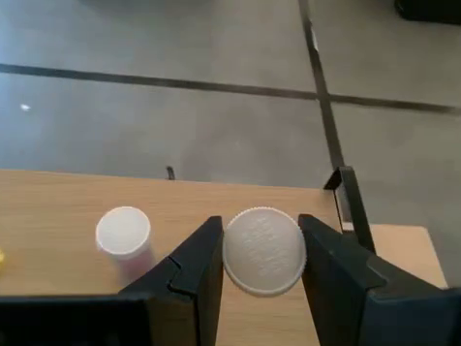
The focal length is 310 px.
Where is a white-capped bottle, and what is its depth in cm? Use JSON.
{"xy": [263, 250], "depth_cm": 9.3}
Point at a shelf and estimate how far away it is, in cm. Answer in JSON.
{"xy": [43, 204], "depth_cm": 22.5}
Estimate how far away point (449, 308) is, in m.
0.040
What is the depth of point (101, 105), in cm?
168.5
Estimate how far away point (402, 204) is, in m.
1.477
